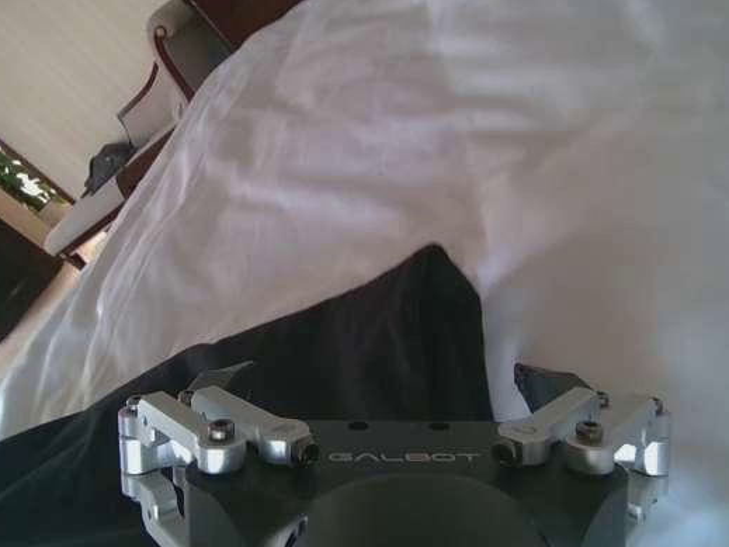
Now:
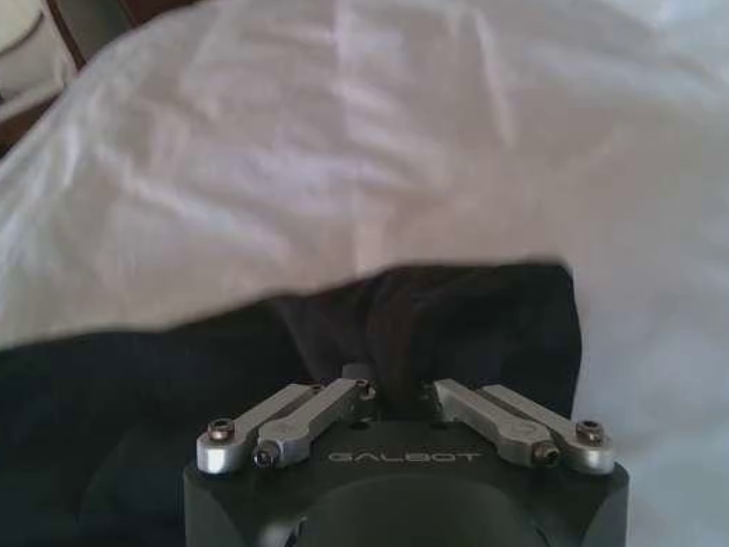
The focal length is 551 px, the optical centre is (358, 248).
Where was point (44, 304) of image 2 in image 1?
[168, 318]
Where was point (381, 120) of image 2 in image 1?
[487, 63]
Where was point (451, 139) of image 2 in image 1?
[577, 61]
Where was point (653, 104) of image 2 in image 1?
out of view
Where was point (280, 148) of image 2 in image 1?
[379, 120]
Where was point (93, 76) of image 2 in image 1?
[200, 102]
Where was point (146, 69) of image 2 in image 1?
[243, 82]
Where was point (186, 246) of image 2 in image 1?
[294, 239]
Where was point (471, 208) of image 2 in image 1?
[619, 129]
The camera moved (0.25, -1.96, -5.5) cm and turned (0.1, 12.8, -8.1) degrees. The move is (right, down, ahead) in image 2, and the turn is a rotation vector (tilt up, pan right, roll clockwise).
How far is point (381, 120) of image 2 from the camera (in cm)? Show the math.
Same point in image 1: (487, 63)
Lens distortion: small
Without the rotation = (487, 63) rotated by (-0.1, -12.8, 8.1) degrees = (386, 81)
Shift in y = 81 - 120 = -39 px
Pixels from centre = 81 - 248 = -167 px
Depth = (focal length * move down - pixels from centre * move ahead) / shift = (551 * (-1.96) - (-167) * (-5.5)) / (-39) = (-1079.96 - 918.5) / (-39) = -1998.46 / (-39) = 51.2 cm
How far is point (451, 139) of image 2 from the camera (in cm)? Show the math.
Same point in image 1: (577, 61)
Lens distortion: small
Without the rotation = (577, 61) rotated by (-0.1, -12.8, 8.1) degrees = (466, 96)
Shift in y = 96 - 139 = -43 px
Pixels from centre = 96 - 248 = -152 px
Depth = (focal length * move down - pixels from centre * move ahead) / shift = (551 * (-1.96) - (-152) * (-5.5)) / (-43) = (-1079.96 - 836) / (-43) = -1915.96 / (-43) = 44.6 cm
